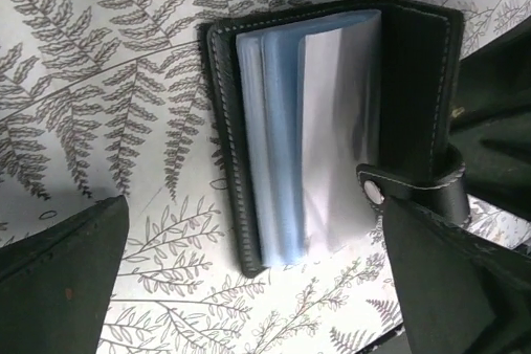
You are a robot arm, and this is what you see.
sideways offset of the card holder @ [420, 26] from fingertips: Right 5.8 centimetres.
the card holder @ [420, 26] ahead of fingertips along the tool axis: 5.5 centimetres.
